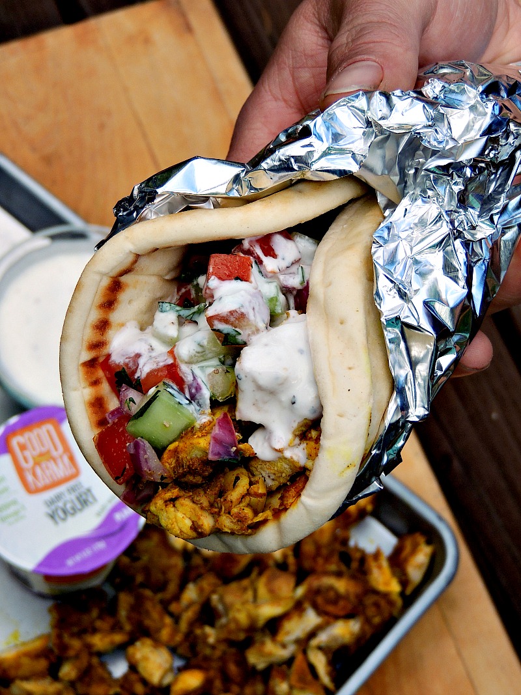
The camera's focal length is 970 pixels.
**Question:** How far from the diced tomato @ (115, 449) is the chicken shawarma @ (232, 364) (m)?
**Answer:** They're about 0.044 metres apart.

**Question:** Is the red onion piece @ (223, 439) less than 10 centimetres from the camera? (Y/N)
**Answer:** N

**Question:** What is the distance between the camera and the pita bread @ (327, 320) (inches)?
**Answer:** The camera is 11.0 inches from the pita bread @ (327, 320).

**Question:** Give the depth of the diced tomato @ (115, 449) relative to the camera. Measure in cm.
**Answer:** Somewhere near 29.5 centimetres.

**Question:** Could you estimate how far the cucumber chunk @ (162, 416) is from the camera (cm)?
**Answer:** The cucumber chunk @ (162, 416) sits about 28.6 centimetres away.

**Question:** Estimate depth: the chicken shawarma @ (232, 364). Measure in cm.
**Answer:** Depth: 29.8 centimetres.

